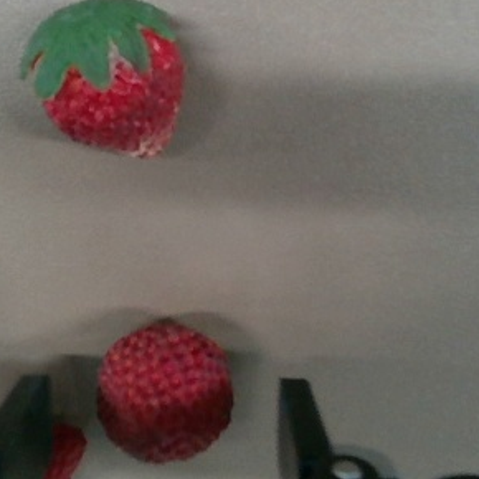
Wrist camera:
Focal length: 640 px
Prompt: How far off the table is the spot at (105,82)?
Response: ~3.0 cm

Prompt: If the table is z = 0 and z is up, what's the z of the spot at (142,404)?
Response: ~2.0 cm

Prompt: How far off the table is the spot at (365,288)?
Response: ~0.0 cm

